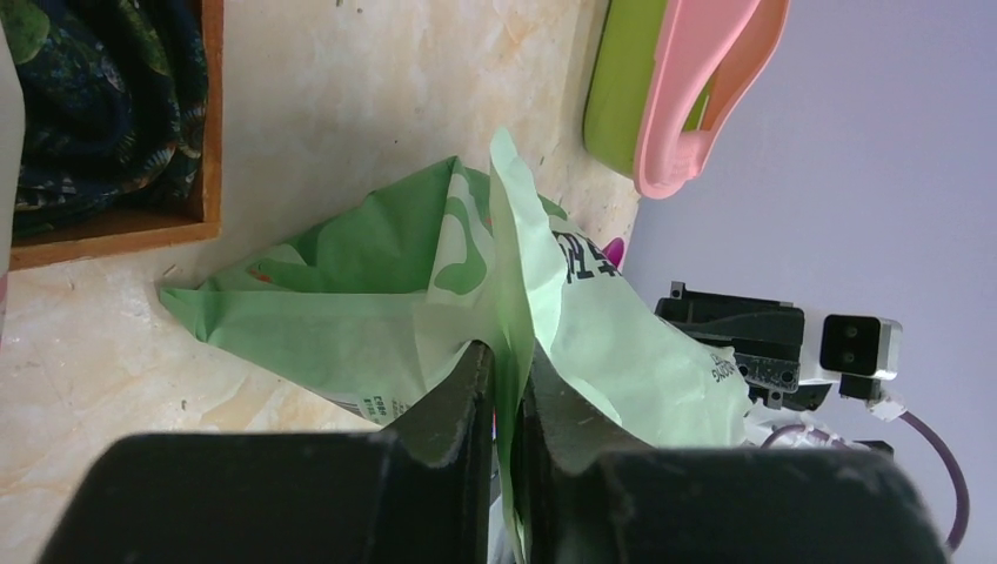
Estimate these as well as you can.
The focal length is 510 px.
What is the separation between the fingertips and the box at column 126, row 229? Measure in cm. about 11.8 centimetres
